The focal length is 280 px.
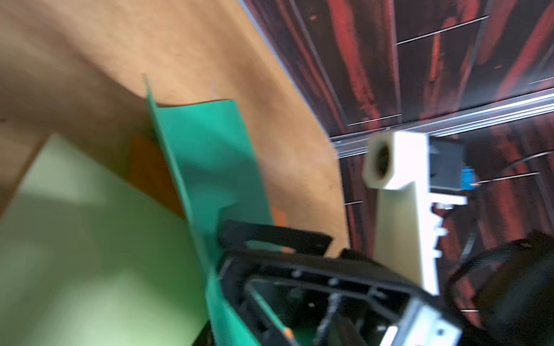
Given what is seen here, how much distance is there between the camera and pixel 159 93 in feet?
0.519

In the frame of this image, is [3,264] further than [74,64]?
No

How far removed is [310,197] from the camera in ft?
1.304

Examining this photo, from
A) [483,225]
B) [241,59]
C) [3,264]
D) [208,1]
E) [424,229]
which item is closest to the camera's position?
[3,264]

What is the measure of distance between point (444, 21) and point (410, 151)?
13.36 inches

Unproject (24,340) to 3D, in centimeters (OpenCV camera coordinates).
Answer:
(-7.8, 4.8, 8.4)

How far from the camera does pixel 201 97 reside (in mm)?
195

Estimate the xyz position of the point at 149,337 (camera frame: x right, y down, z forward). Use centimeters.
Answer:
(-5.8, 7.0, 12.4)

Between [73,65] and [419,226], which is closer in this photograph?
[73,65]

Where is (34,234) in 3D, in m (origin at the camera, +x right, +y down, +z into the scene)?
(-0.081, 0.019, 0.092)

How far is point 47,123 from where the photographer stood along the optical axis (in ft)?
0.334

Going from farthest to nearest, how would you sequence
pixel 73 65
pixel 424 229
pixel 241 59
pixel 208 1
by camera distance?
pixel 241 59, pixel 208 1, pixel 424 229, pixel 73 65

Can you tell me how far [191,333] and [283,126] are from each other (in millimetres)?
246

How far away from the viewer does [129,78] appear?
14.0cm

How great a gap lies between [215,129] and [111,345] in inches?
5.22

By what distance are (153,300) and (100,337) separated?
0.026 meters

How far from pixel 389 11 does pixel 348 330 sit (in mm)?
385

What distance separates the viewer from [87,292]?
0.340 ft

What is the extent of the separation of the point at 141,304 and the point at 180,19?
16.6cm

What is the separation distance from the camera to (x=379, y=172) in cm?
16.7

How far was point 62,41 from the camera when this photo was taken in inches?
4.42

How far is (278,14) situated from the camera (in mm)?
357
